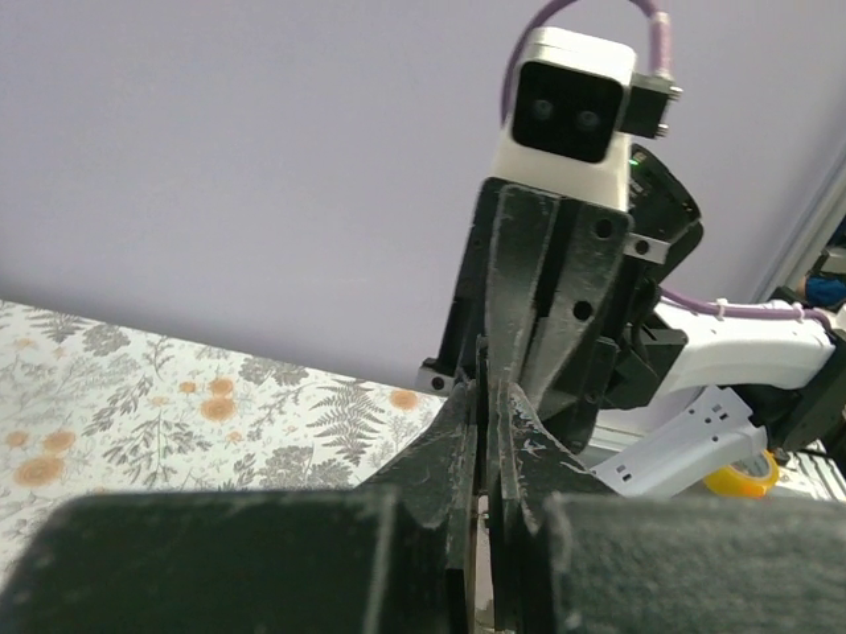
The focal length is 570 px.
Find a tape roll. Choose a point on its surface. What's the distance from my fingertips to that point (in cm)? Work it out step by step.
Where the fingertips would meet: pixel (491, 394), depth ≈ 14.9 cm
Tape roll: pixel (747, 476), depth ≈ 80.7 cm
Ahead = object depth - fingertip depth = 80.7 - 14.9 = 65.8 cm
Right of the fingertips ≈ 35.6 cm
Down from the fingertips ≈ 20.0 cm
Straight-line distance = √(ahead² + right² + down²) = √(65.8² + 35.6² + 20.0²) = 77.4 cm
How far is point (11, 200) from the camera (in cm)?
70.1
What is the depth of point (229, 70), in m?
0.617
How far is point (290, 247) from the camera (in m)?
0.733
